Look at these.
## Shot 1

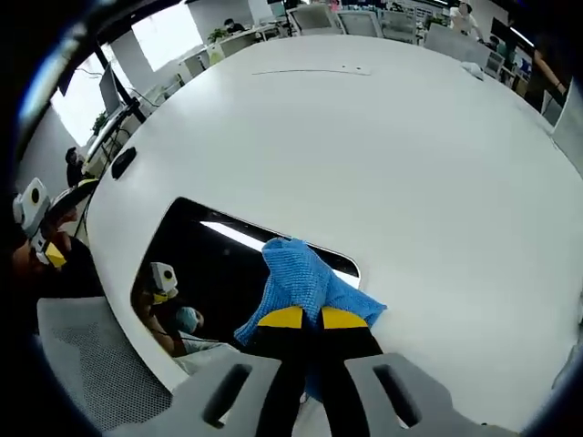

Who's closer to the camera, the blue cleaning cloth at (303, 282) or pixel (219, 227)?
Closer: the blue cleaning cloth at (303, 282)
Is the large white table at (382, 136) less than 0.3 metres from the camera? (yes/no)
yes
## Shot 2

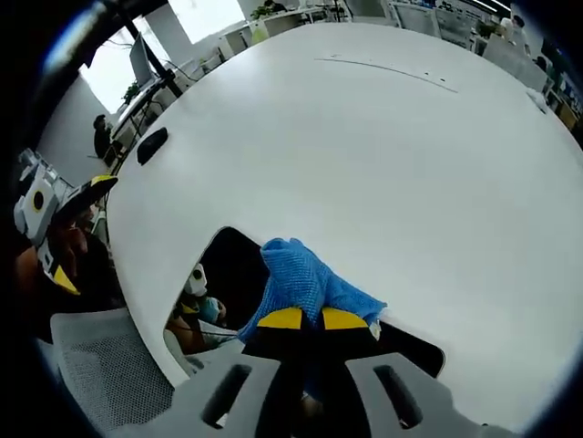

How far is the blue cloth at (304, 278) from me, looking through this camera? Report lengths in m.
Roughly 0.102 metres from the viewpoint.
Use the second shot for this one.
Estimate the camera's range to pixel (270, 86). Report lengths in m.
Somewhere near 0.289 metres.
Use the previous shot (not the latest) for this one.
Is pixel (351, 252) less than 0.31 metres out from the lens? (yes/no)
yes
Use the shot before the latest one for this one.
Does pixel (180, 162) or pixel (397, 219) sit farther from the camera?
Pixel (180, 162).
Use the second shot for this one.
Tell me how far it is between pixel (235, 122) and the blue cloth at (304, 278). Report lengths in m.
~0.265 metres
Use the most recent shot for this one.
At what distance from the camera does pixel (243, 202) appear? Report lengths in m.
Its depth is about 0.188 metres.
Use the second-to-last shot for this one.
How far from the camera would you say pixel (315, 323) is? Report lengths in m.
Pixel (315, 323) sits about 0.089 metres away.
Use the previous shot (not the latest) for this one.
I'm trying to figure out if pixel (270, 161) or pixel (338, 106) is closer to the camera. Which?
Pixel (270, 161) is nearer the lens.
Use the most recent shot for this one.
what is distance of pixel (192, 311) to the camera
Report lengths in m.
0.147 metres, roughly.
